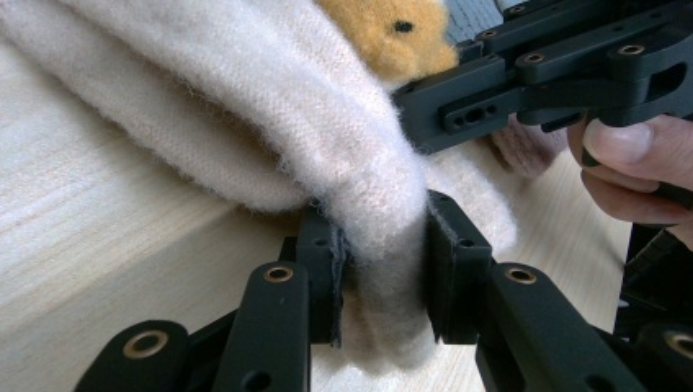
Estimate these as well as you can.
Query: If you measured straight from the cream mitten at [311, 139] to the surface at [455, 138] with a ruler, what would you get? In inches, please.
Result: 1.6 in
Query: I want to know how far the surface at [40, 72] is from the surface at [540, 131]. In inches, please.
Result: 8.1 in
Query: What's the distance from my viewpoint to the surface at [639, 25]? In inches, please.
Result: 3.8 in
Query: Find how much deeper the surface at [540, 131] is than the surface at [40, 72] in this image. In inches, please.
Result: 3.8 in
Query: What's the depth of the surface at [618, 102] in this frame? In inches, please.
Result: 3.7 in
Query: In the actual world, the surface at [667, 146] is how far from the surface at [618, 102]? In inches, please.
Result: 1.4 in
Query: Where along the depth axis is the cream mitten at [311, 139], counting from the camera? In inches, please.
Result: 3.2 in
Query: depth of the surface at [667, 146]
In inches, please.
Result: 4.3 in
